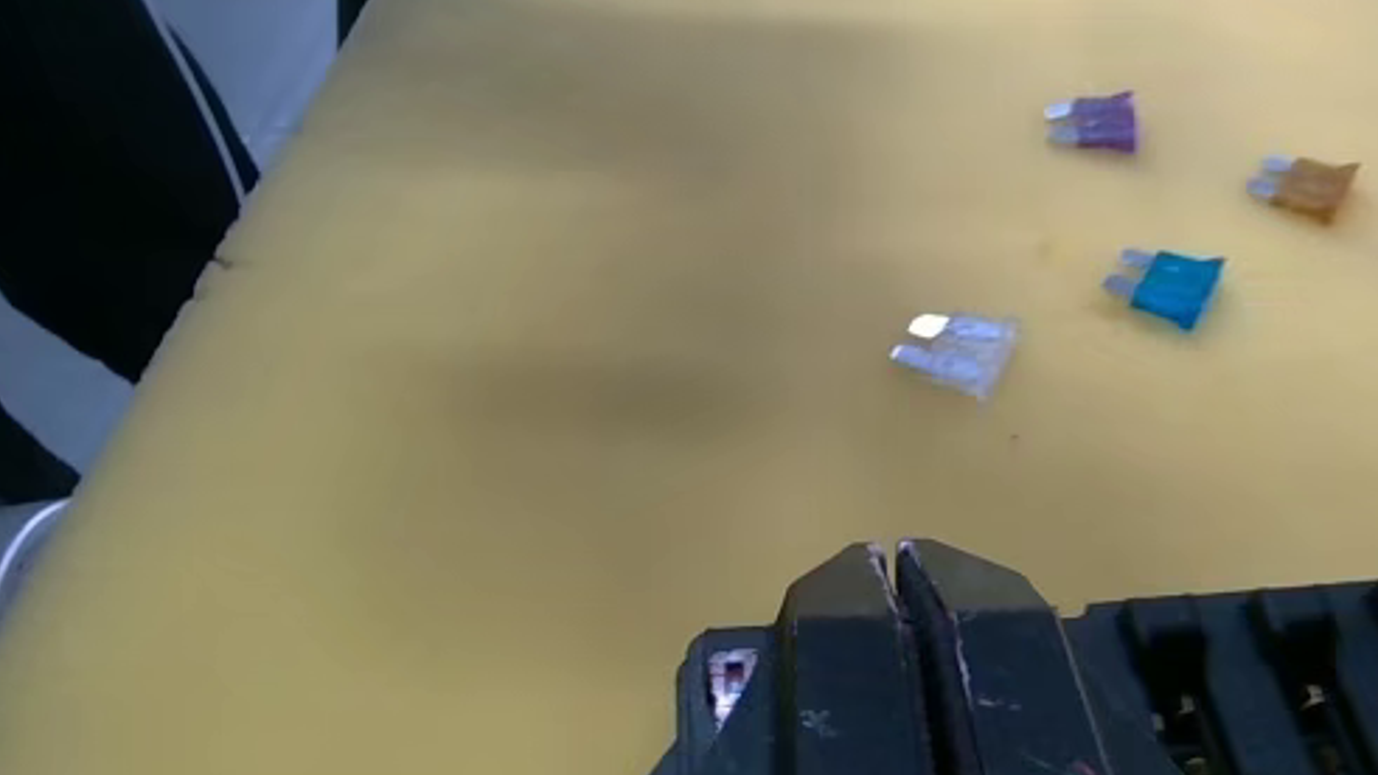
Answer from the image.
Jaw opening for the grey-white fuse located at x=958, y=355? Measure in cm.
Roughly 1.9 centimetres.
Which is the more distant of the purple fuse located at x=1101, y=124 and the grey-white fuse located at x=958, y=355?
The purple fuse.
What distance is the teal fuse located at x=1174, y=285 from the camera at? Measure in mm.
Roughly 201 millimetres.
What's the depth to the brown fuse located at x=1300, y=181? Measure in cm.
Roughly 22.5 centimetres.
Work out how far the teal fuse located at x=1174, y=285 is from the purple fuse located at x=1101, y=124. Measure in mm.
Roughly 57 millimetres.
